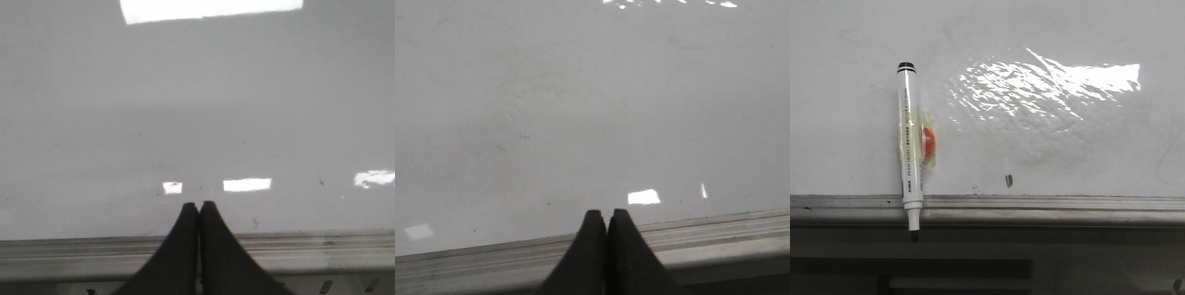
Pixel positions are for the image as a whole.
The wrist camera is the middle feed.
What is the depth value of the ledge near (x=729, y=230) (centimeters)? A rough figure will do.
18 cm

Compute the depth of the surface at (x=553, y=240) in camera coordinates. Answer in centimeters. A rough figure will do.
18 cm

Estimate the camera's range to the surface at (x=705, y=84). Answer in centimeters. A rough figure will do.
19 cm

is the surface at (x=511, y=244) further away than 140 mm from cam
Yes

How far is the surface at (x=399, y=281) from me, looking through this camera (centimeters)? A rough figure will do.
18 cm

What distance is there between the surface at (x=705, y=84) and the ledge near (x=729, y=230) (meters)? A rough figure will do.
0.07 m

